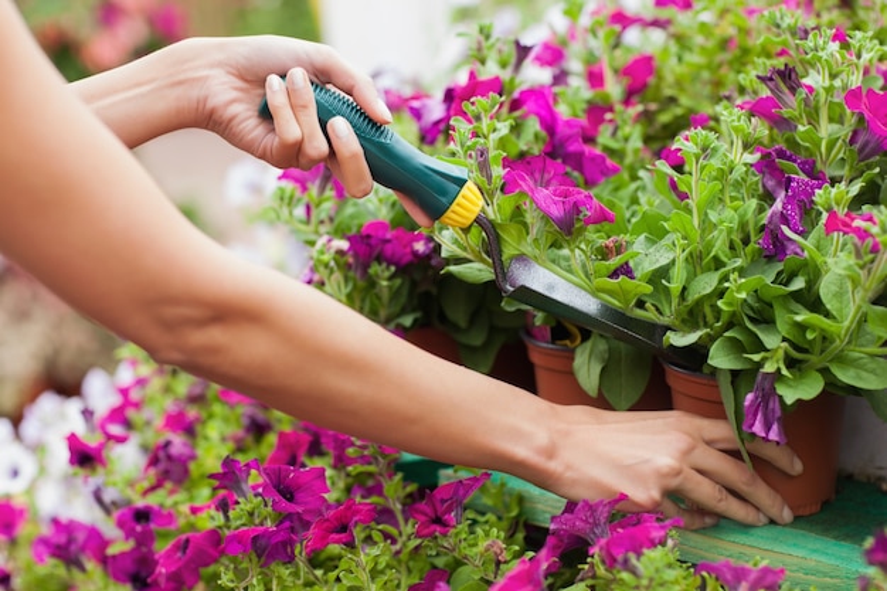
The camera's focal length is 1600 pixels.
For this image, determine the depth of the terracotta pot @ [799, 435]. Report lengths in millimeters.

approximately 982 millimeters

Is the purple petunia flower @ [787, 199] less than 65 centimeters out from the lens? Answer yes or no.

no

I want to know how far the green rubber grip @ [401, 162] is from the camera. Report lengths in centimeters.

approximately 99.6 centimeters

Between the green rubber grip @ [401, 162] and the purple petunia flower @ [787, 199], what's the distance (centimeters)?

approximately 23.6 centimeters

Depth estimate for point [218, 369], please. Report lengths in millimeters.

approximately 846 millimeters

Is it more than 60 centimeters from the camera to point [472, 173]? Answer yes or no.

yes

